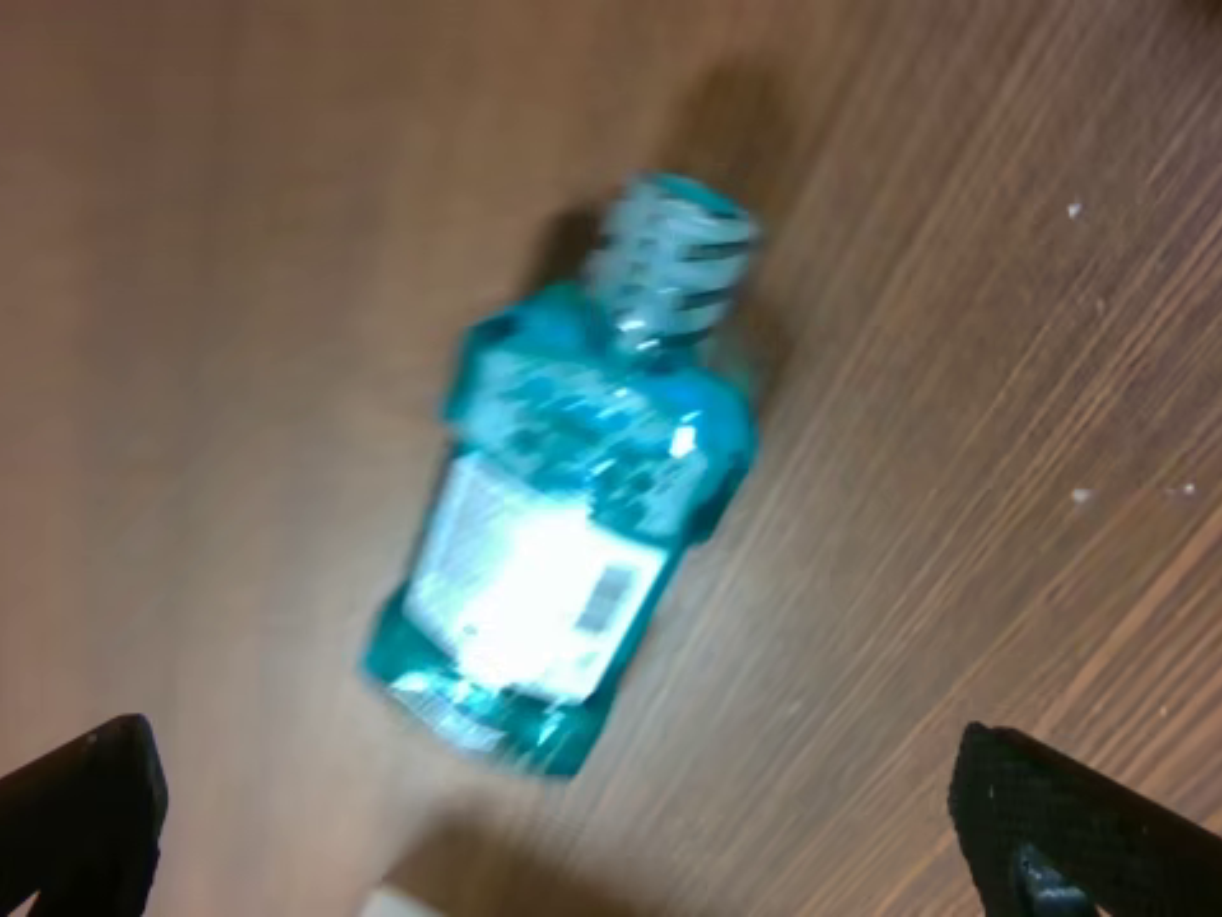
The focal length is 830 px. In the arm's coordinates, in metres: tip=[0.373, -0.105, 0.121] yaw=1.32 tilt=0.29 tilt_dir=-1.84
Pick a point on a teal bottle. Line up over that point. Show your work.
Teal bottle: at (599, 457)
Spot straight below the gripper: (712, 433)
Offset right in the image: about -0.025 m
Offset up in the image: about -0.006 m
Image right, in the arm's axes = (cos(yaw), sin(yaw)) = (cos(1.32), sin(1.32)) = (0.248, 0.969)
Image up, in the arm's axes = (-sin(yaw), cos(yaw)) = (-0.969, 0.248)
Move = offset right * image right + offset up * image up = -0.025 * (0.248, 0.969) + (-0.006) * (-0.969, 0.248) = (0.000, -0.026) m
Goal = tip + move = (0.373, -0.105) + (0.000, -0.026) = (0.373, -0.131) m
Length of the move = sqrt(0.000^2 + (-0.026)^2) = 0.026 m
Lined up already (within 0.02 m)? 0.026 >= 0.02, so no
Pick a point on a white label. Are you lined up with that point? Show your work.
White label: at (530, 584)
Spot straight below the gripper: (712, 433)
Offset right in the image: about -0.042 m
Offset up in the image: about -0.044 m
Image right, in the arm's axes = (cos(yaw), sin(yaw)) = (cos(1.32), sin(1.32)) = (0.248, 0.969)
Image up, in the arm's axes = (-sin(yaw), cos(yaw)) = (-0.969, 0.248)
Move = offset right * image right + offset up * image up = -0.042 * (0.248, 0.969) + (-0.044) * (-0.969, 0.248) = (0.032, -0.052) m
Goal = tip + move = (0.373, -0.105) + (0.032, -0.052) = (0.405, -0.157) m
Length of the move = sqrt(0.032^2 + (-0.052)^2) = 0.061 m
Lined up (within 0.02 m)? 0.061 >= 0.02, so no
